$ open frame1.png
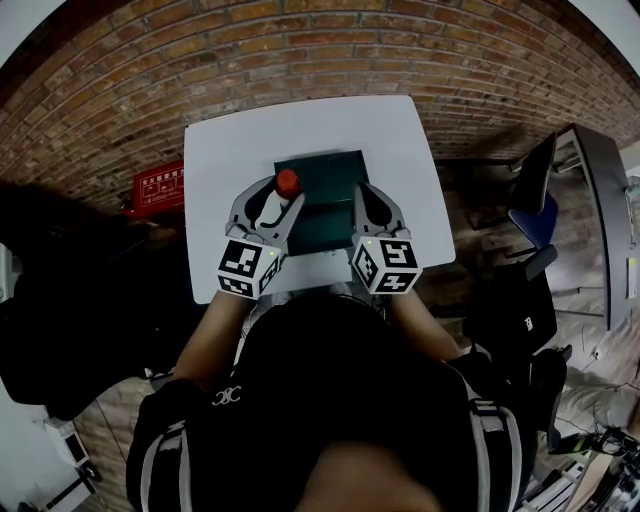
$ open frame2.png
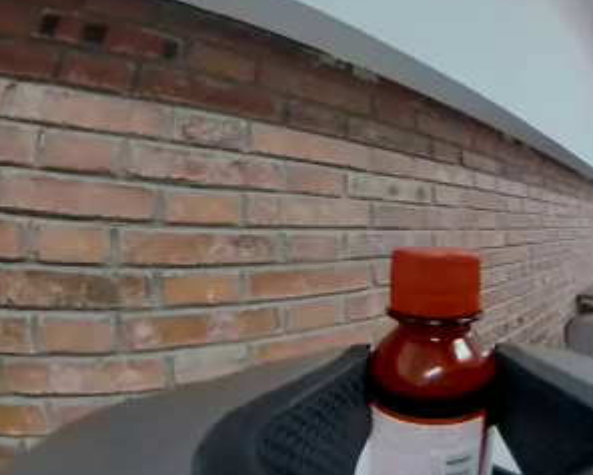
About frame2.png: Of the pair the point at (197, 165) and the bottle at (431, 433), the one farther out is the point at (197, 165).
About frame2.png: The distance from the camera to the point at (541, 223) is 0.935 m.
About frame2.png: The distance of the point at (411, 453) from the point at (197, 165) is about 0.466 m.
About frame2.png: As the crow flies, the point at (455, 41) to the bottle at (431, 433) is 0.703 m.
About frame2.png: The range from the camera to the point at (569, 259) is 1.084 m.
